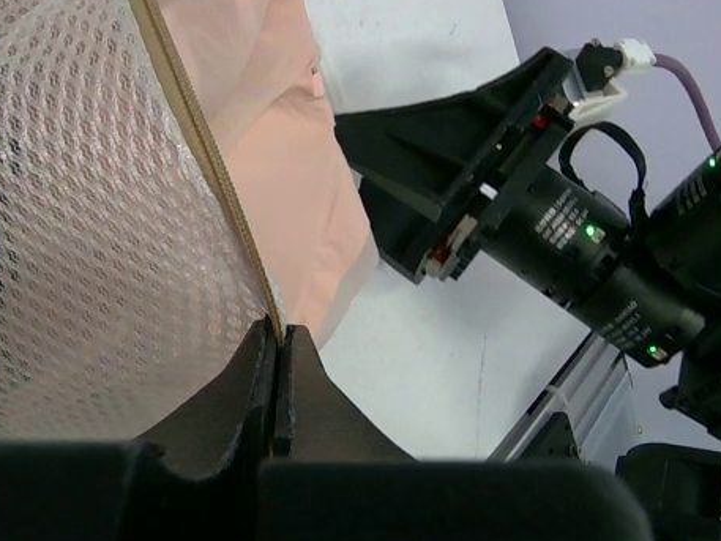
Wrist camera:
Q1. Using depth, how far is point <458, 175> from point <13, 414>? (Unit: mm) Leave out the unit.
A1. 194

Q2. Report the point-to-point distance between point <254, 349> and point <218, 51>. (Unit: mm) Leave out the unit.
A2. 88

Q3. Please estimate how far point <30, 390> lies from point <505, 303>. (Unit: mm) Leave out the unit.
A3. 455

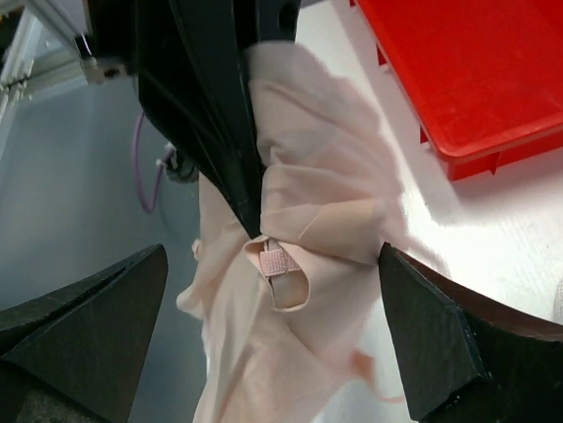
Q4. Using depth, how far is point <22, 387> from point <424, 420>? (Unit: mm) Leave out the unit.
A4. 92

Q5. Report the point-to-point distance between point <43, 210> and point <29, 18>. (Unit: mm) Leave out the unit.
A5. 652

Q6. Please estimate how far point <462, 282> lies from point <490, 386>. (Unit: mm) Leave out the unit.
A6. 347

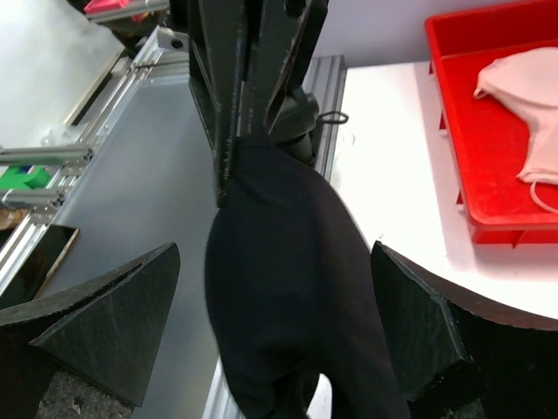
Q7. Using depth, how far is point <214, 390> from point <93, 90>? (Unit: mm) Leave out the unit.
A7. 2447

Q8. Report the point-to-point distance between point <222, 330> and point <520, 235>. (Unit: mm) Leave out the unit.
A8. 374

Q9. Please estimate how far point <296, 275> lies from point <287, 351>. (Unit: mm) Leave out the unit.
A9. 32

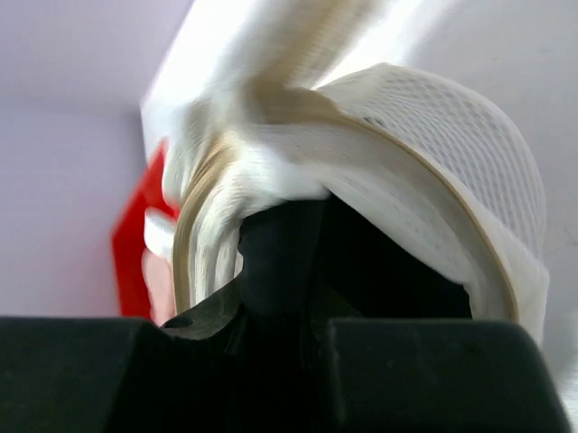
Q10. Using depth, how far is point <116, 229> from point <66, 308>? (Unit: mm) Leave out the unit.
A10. 175

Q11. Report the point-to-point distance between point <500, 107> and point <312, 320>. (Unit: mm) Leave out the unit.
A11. 172

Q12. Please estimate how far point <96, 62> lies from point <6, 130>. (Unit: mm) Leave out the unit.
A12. 249

